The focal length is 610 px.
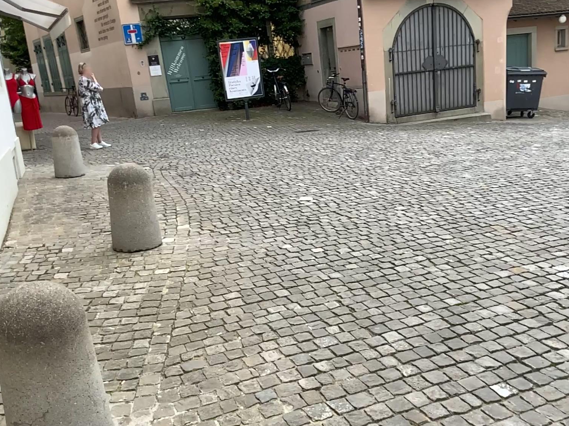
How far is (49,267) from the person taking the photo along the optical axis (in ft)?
15.5

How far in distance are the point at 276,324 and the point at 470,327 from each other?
108 cm

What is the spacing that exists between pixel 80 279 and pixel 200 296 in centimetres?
103

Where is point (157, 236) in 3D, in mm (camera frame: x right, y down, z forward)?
(-1028, 194, 4941)

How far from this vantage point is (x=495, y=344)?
307cm

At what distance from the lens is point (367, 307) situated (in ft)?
11.8

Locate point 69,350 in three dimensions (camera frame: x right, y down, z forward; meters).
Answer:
(-0.82, 0.53, 2.33)

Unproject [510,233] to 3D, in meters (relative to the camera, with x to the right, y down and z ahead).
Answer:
(1.85, 0.17, 4.89)

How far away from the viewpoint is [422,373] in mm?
2837

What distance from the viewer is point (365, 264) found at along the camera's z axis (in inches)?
171

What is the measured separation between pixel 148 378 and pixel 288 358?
0.69 metres

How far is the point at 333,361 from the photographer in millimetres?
2992

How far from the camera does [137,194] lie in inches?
193

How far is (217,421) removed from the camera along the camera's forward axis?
2549 mm

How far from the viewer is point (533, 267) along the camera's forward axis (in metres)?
4.13
